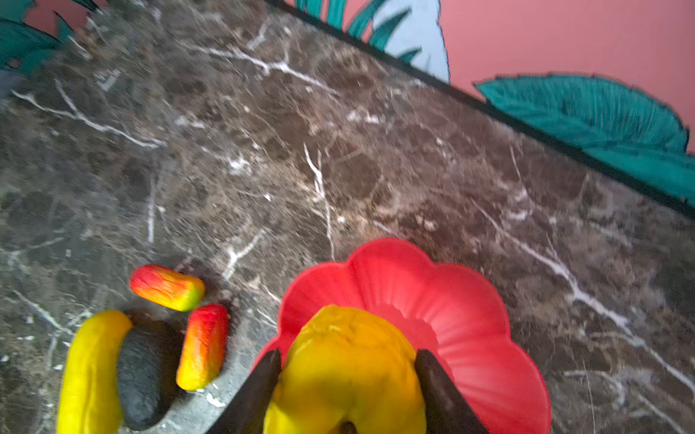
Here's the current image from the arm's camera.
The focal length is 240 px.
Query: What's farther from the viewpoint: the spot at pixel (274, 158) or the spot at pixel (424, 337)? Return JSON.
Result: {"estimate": "spot at pixel (274, 158)"}
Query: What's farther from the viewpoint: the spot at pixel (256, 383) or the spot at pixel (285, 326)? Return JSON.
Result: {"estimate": "spot at pixel (285, 326)"}
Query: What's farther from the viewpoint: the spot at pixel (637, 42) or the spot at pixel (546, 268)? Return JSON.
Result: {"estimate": "spot at pixel (546, 268)"}
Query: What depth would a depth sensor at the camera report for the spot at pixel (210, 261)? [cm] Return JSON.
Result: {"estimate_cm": 30.3}
